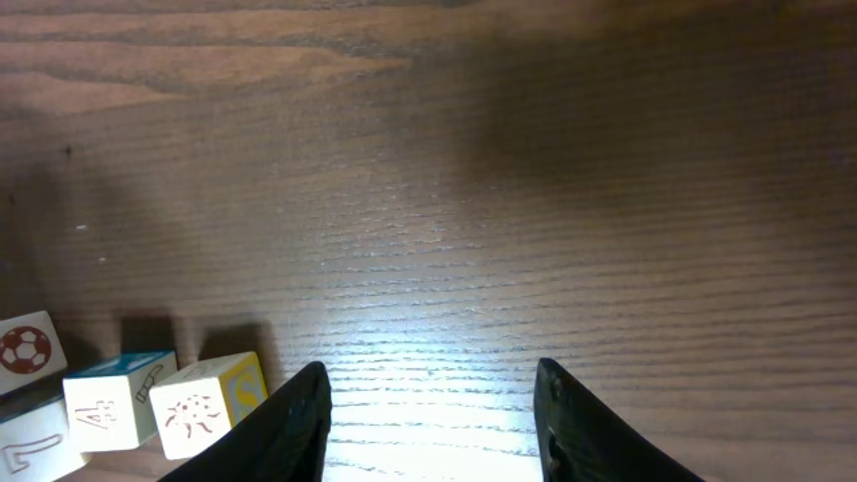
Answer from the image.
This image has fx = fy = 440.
Counting the ladybird block seen at column 31, row 350 and the pale block seen at column 209, row 395, how many lie further right in the image than the pale block seen at column 209, row 395: one or none?
none
If this photo were rotated 90 degrees clockwise, would the ladybird block seen at column 31, row 350 end up above or below the pale block seen at column 209, row 395?
above
